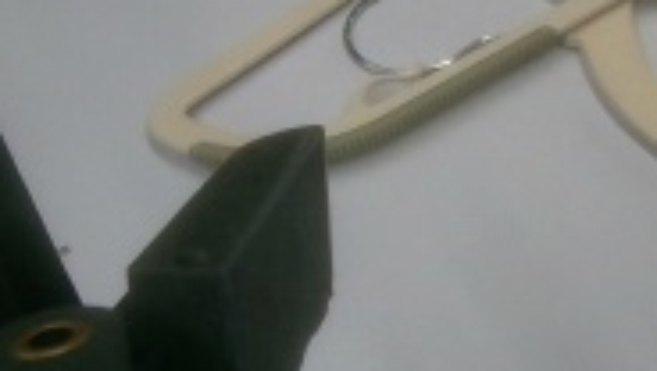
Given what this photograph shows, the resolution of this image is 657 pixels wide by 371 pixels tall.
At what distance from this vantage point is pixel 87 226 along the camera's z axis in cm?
24.5

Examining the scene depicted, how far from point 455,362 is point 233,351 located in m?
0.134

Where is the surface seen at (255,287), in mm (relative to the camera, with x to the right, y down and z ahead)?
(-7, 10, 79)

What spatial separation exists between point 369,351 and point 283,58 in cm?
11.3

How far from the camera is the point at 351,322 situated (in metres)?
0.209

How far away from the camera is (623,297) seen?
198mm

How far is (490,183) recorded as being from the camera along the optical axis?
0.745 ft

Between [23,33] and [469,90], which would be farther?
[23,33]

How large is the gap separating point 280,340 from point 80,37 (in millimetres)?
236

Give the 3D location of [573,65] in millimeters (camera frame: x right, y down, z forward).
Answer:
(81, -40, 248)

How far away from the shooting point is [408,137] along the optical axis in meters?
0.243

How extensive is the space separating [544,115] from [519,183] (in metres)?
0.028

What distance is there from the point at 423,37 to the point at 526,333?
0.116m

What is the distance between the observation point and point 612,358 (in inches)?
7.44

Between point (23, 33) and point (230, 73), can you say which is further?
point (23, 33)

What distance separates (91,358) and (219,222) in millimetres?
17

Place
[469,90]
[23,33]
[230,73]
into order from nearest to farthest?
1. [469,90]
2. [230,73]
3. [23,33]

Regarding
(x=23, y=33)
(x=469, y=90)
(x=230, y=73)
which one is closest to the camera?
(x=469, y=90)

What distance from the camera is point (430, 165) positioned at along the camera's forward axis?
235 millimetres

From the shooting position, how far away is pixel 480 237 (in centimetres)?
21.7

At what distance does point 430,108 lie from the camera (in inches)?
9.67

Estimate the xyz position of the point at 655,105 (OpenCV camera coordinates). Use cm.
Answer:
(10.2, -2.5, 22.9)
